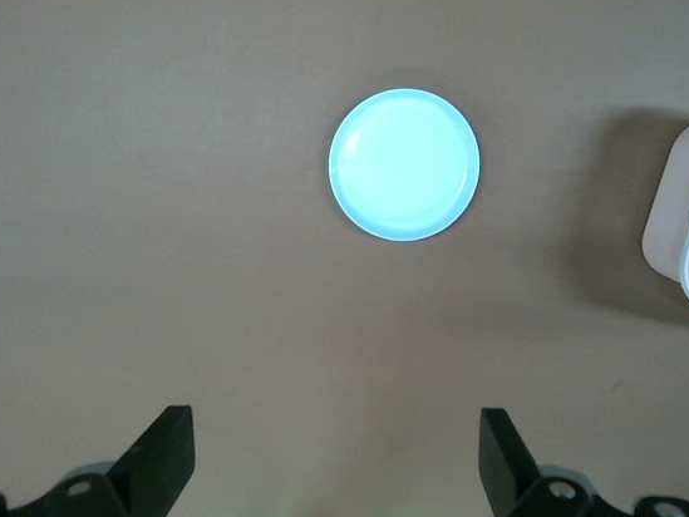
Prompt: does the surface at <77, 127> exceed 50 centimeters in distance from the camera
Answer in JSON.
Response: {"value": true}

Prompt: does the surface at <212, 63> exceed 100 centimeters in distance from the camera
Answer in JSON.
Response: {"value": false}

Prompt: does the surface at <623, 490> exceed 100 centimeters in distance from the camera
Answer in JSON.
Response: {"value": false}

Prompt: does the surface at <99, 439> exceed 160 centimeters in distance from the camera
Answer in JSON.
Response: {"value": false}

Prompt: does the surface at <428, 498> exceed 30 centimeters in distance from the camera
Answer in JSON.
Response: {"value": true}

Prompt: does the surface at <85, 415> exceed 100 centimeters in distance from the camera
Answer in JSON.
Response: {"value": false}

